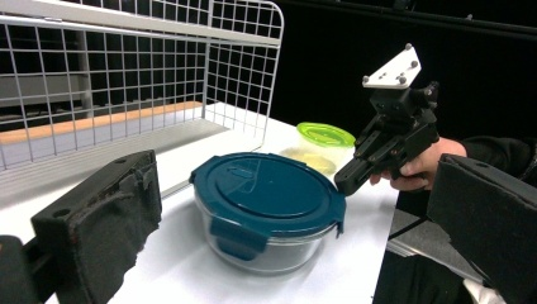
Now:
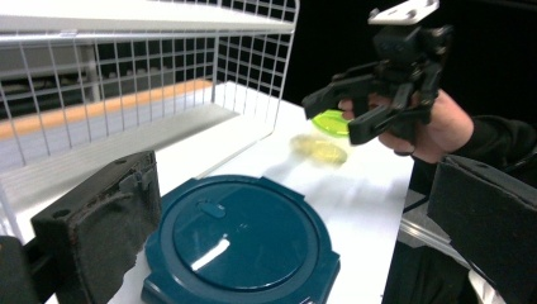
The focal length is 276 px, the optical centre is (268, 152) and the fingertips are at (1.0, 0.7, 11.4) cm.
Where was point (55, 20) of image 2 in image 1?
[40, 5]
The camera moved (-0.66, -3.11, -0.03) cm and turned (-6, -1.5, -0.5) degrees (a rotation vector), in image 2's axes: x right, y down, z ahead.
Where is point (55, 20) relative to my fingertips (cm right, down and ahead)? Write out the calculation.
Match in image 1: (40, 5)
Lens distortion: small
With the camera's turn undone = (40, 5) rotated by (6, 1.5, 0.5) degrees = (39, -33)
Disparity in y = -33 - 20 = -53 px
Pixels from centre = -33 - 152 = -185 px
Depth = (focal length * move down - pixels from centre * move ahead) / disparity = (276 * (-3.11) - (-185) * (-0.03)) / (-53) = (-858.36 - 5.55) / (-53) = -863.91 / (-53) = 16.3 cm
Right of the camera ~ -12.8 cm
Down from the camera ~ -7.9 cm
Offset = (right, down, depth) - fingertips = (-12.8, -7.9, 16.3) - (1.0, 0.7, 11.4) = (-13.8, -8.6, 4.9) cm
Would closing now pinch that exact spot? no
